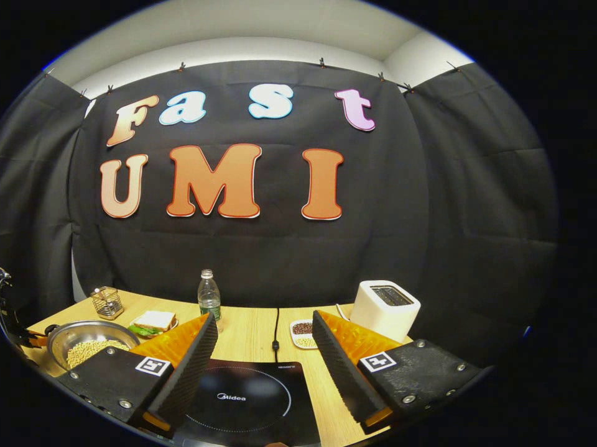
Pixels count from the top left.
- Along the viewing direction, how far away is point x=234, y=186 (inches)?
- About 25.9 in.
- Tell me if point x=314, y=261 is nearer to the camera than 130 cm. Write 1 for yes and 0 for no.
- 1
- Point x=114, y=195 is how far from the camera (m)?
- Around 0.556 m.
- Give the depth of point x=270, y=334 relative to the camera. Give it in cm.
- The depth is 47.5 cm.
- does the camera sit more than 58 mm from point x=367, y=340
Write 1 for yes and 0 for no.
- 1
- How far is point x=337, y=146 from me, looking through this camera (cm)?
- Roughly 71.7 cm from the viewpoint.
